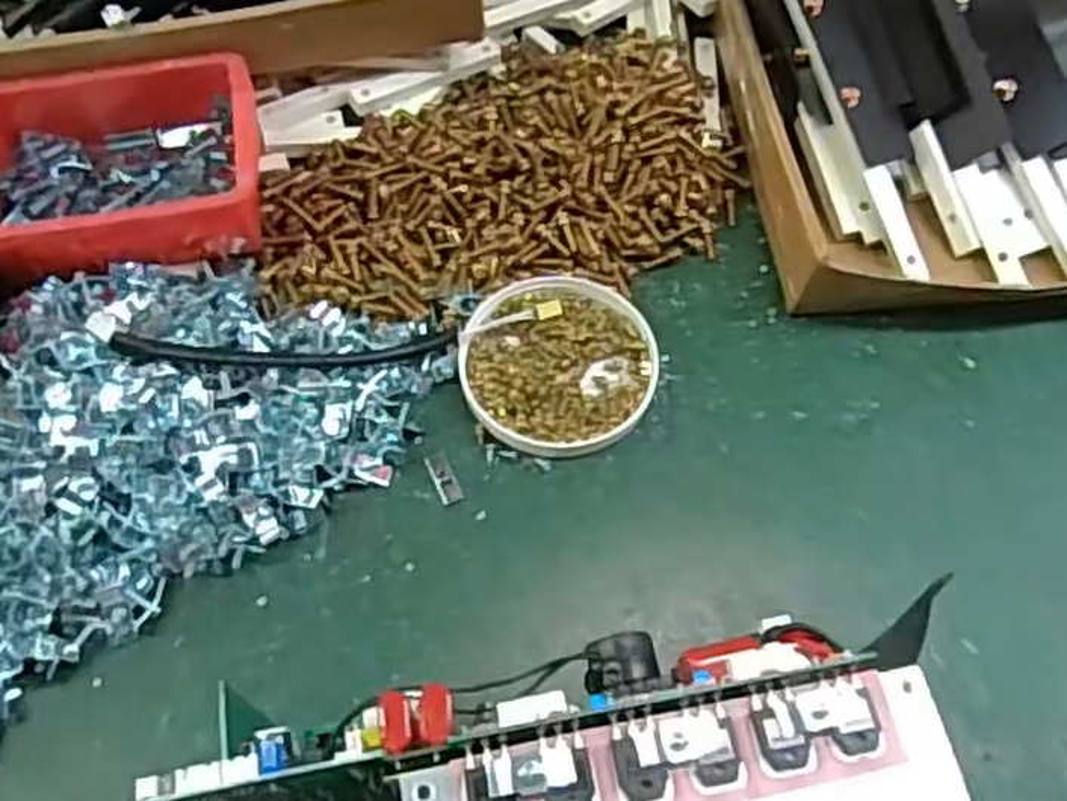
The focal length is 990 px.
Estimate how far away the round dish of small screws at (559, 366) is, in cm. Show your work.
Endpoints: (456, 366), (660, 366)
Real span: about 10.3 cm
Apparent span = 660 - 456 = 204 px
Distance from the camera = focal length * real span / apparent span = 990 * 10.3 / 204 = 50.0 cm
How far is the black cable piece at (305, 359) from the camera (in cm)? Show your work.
Endpoints: (110, 345), (453, 342)
Real span: about 16.8 cm
Apparent span = sqrt((453 - 110)^2 + (345 - 342)^2) = 343 px
Distance from the camera = focal length * real span / apparent span = 990 * 16.8 / 343 = 48.5 cm
